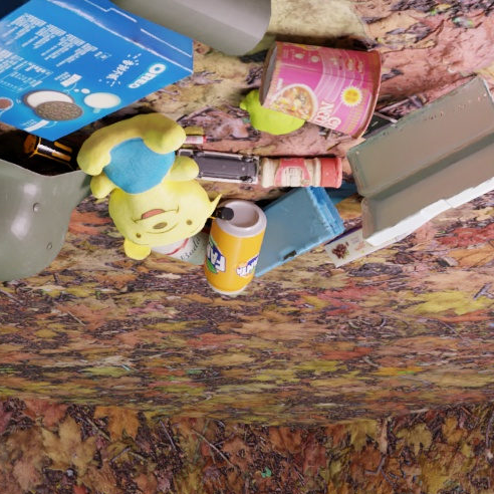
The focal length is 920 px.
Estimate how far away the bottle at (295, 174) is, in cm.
123.7
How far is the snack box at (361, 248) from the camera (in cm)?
131.7
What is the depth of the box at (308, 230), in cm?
139.8
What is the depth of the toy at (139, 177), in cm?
115.9
